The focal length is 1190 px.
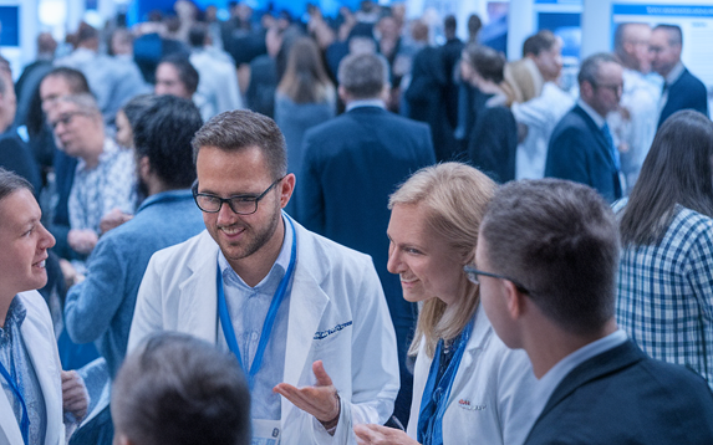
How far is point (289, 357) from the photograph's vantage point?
2644 mm

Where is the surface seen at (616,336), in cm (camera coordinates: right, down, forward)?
(34, 15, 163)

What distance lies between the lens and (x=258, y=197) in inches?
102

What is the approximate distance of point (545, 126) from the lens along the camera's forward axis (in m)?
7.20

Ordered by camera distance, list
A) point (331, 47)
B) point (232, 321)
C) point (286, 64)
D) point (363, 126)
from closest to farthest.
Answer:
1. point (232, 321)
2. point (363, 126)
3. point (286, 64)
4. point (331, 47)

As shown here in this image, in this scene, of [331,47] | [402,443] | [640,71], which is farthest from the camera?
[331,47]

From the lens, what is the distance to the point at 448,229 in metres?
2.37

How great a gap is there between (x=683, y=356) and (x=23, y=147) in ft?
8.75

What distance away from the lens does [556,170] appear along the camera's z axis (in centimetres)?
563

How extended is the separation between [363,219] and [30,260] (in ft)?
8.94

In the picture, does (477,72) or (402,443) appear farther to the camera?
(477,72)

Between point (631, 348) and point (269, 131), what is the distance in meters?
1.20

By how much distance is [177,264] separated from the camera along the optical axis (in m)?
2.74

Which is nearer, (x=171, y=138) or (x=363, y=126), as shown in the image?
(x=171, y=138)

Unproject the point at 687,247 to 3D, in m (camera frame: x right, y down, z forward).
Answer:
(0.97, 0.08, 3.64)

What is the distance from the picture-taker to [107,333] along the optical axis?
11.0 ft

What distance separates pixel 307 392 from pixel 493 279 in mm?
846

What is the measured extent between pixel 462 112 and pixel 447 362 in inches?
273

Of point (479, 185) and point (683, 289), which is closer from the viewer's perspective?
point (479, 185)

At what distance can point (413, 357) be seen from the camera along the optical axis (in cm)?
283

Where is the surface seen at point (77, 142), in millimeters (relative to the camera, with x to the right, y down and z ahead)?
(-1108, -321, 4657)

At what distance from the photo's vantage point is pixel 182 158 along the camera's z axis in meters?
3.44

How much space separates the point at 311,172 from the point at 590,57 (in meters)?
1.61
